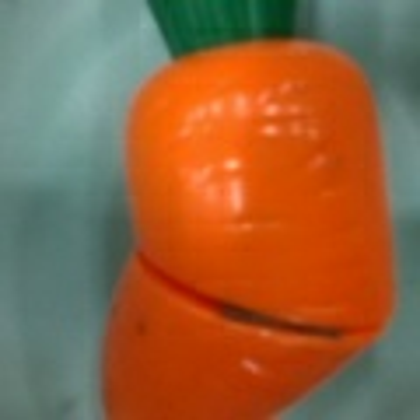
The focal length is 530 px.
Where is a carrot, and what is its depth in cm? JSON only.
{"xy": [264, 264], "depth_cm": 5.9}
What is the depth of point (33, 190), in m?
0.096
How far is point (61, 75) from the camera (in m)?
0.094
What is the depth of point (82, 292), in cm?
9.7
